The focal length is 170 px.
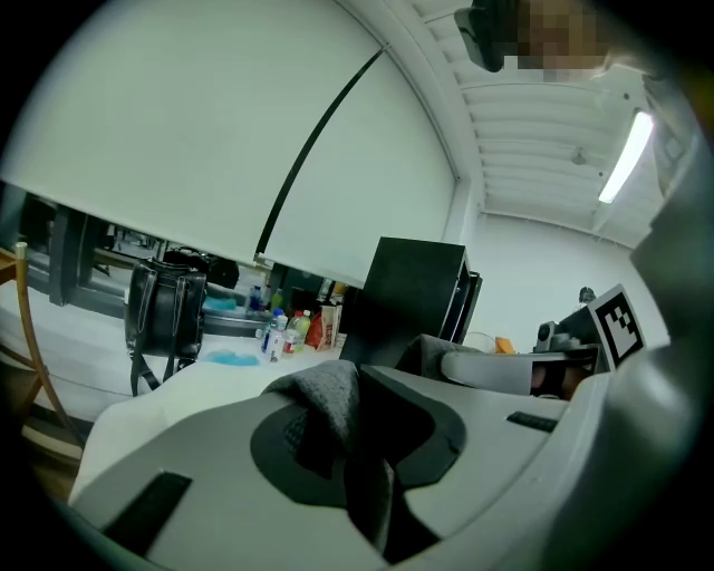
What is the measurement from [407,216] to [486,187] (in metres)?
2.12

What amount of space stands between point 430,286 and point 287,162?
0.72 meters

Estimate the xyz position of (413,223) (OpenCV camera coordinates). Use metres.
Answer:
(0.458, -0.522, 1.300)

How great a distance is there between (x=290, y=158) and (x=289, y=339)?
0.75 metres

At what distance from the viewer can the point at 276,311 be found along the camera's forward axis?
0.66 metres

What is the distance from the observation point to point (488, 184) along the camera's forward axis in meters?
1.97

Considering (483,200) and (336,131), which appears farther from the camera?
(483,200)

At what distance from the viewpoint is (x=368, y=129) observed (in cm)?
75.2

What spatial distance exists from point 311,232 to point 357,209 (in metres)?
0.31

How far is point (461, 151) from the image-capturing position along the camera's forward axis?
140.5 centimetres

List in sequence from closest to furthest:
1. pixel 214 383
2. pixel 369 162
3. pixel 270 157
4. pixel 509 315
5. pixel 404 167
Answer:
pixel 214 383 < pixel 270 157 < pixel 369 162 < pixel 404 167 < pixel 509 315

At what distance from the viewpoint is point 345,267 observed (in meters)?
0.92

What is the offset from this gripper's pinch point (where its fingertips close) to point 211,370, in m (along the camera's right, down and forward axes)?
(-0.386, 0.164, 0.219)

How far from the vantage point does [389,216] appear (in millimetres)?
1073

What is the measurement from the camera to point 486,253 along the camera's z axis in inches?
91.29

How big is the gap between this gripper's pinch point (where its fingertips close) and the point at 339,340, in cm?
95.6

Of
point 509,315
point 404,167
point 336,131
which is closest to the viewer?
point 336,131

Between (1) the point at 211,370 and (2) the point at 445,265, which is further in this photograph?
(2) the point at 445,265

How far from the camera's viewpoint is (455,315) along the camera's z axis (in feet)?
2.49

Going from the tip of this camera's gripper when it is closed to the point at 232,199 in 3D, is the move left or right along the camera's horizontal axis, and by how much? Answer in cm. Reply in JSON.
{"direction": "left", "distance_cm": 44.2}

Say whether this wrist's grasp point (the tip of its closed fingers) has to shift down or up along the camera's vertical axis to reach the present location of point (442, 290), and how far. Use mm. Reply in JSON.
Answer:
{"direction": "up", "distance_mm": 42}

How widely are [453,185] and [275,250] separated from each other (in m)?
2.27

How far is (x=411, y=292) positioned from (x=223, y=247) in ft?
2.23

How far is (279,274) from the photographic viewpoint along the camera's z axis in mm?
1075

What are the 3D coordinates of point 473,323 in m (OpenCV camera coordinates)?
(1.801, 0.575, 2.293)

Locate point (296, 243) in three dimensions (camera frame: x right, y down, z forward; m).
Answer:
(-0.264, -0.187, 0.692)

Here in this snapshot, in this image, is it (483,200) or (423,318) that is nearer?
(423,318)
